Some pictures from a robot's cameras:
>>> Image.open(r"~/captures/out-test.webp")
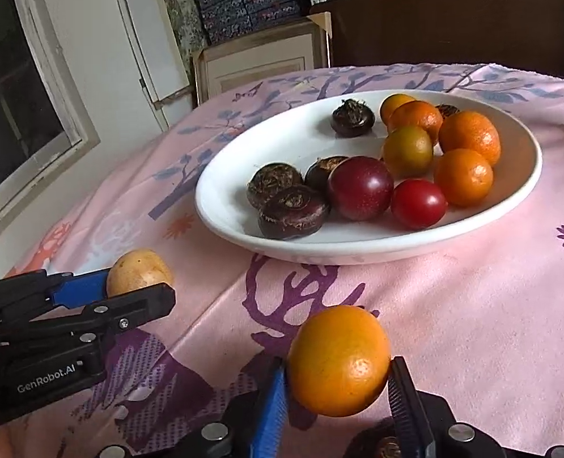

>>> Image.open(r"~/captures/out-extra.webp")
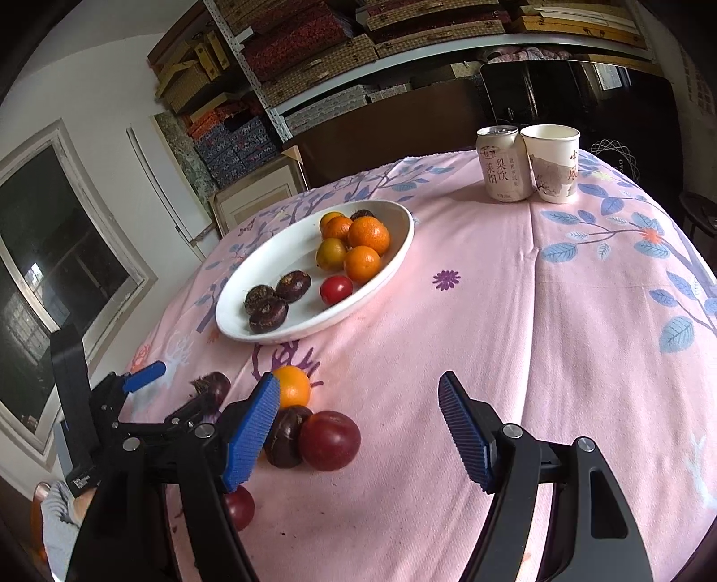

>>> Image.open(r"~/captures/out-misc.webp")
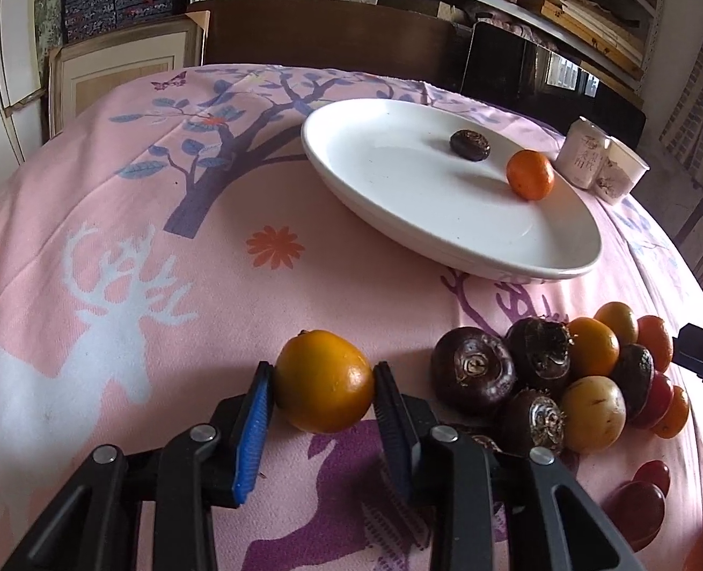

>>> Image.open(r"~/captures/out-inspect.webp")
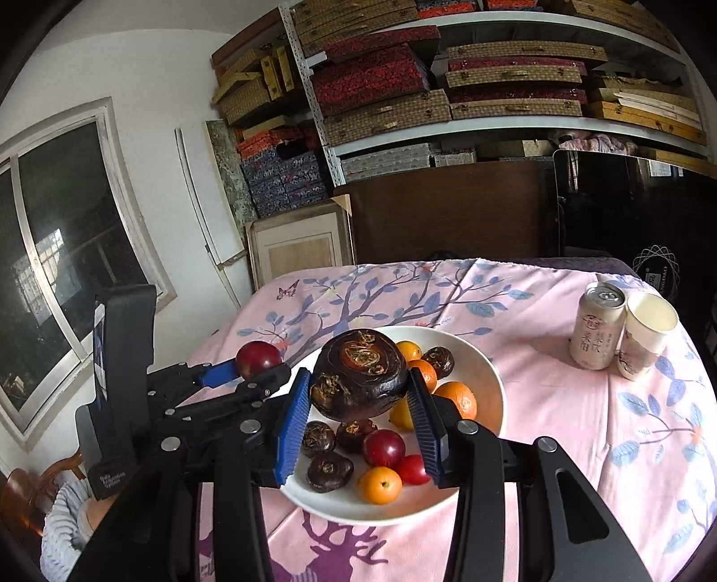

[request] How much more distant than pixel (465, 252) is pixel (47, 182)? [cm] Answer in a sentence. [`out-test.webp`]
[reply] The extra depth of pixel (47, 182) over pixel (465, 252) is 90.0 cm.
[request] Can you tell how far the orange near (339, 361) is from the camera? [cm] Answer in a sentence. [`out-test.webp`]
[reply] The orange near (339, 361) appears at a camera distance of 10.2 cm.
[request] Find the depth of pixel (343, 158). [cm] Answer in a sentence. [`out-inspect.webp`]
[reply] Pixel (343, 158) lies at roughly 112.8 cm from the camera.
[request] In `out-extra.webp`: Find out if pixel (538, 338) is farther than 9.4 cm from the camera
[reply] yep
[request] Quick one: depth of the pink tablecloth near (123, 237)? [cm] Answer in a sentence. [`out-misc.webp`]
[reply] Along the camera's viewing axis, the pink tablecloth near (123, 237) is 16.4 cm out.
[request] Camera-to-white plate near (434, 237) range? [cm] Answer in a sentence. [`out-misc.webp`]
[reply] Looking through the camera, the white plate near (434, 237) is about 15.3 cm away.
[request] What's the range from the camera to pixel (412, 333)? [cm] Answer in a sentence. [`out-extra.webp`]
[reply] The z-distance from the camera to pixel (412, 333) is 21.5 cm.
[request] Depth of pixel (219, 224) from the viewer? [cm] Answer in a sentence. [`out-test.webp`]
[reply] From the lens, pixel (219, 224) is about 20.6 cm away.
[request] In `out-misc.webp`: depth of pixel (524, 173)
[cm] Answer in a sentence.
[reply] In camera coordinates, pixel (524, 173) has a depth of 25.1 cm.
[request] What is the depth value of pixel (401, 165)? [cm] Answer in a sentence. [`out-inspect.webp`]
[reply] Pixel (401, 165) is at a depth of 104.5 cm.
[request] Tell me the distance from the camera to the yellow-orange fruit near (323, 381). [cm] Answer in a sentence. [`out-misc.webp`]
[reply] The depth of the yellow-orange fruit near (323, 381) is 10.3 cm.
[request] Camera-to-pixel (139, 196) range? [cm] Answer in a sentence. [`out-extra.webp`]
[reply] Relative to the camera, pixel (139, 196) sits at a depth of 101.5 cm.
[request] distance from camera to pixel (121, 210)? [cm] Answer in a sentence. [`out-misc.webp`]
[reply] Pixel (121, 210) has a depth from the camera of 17.8 cm.
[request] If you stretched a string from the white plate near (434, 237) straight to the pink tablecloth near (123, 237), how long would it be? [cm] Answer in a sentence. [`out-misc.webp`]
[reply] In the real scene, the white plate near (434, 237) and the pink tablecloth near (123, 237) are separated by 17.8 cm, point to point.
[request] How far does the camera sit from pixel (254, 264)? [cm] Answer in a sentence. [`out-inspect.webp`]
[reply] Pixel (254, 264) is at a depth of 146.2 cm.
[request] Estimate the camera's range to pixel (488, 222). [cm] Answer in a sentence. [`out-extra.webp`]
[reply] The image puts pixel (488, 222) at a depth of 27.7 cm.
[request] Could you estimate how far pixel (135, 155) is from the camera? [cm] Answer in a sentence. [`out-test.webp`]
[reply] From where the picture was taken, pixel (135, 155) is about 51.4 cm away.
